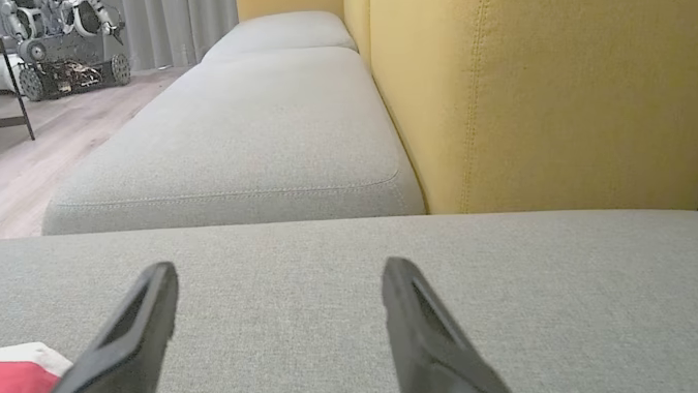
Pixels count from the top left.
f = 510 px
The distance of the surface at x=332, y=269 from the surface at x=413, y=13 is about 56.7 cm.
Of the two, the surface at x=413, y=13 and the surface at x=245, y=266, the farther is the surface at x=413, y=13.
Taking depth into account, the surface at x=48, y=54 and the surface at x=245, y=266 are 336.2 cm apart.
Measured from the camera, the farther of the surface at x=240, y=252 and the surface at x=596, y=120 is the surface at x=596, y=120.
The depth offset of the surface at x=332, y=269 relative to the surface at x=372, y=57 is -102.3 cm.
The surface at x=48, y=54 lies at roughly 306.6 cm from the camera.
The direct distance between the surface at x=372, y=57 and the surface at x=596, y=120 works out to 89.9 cm.
